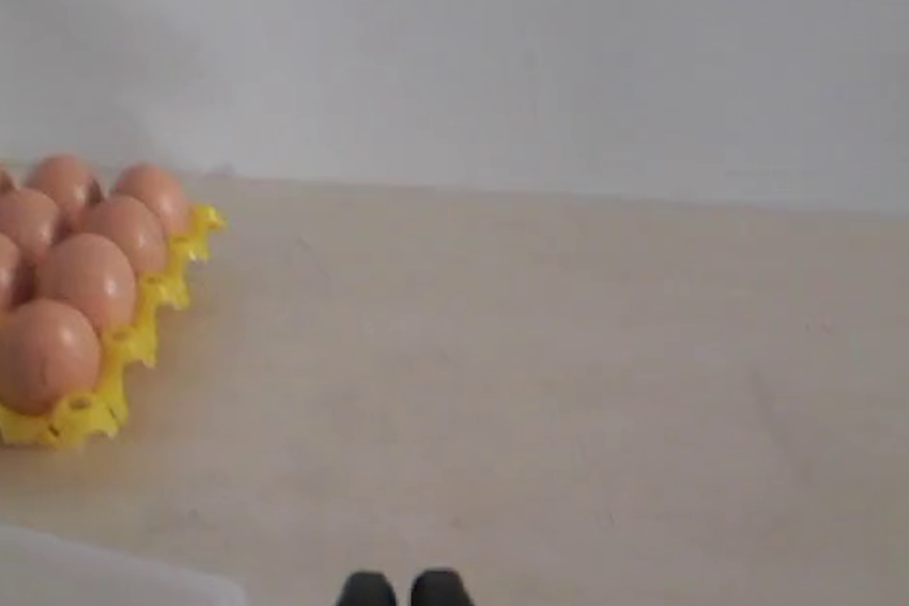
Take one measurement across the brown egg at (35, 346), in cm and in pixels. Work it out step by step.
Physical size: about 4.0 cm
Endpoints: (16, 310), (61, 396)
Apparent size = sqrt((61 - 16)^2 + (396 - 310)^2) = 97 px
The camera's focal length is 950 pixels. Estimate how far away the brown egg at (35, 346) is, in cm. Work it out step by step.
Depth = focal length * physical size / apparent size = 950 * 4.0 / 97 = 39.2 cm
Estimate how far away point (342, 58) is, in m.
0.634
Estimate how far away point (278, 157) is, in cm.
68.0
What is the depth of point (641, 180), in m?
0.658
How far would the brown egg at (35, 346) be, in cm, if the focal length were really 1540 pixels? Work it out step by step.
Depth = focal length * physical size / apparent size = 1540 * 4.0 / 97 = 63.5 cm
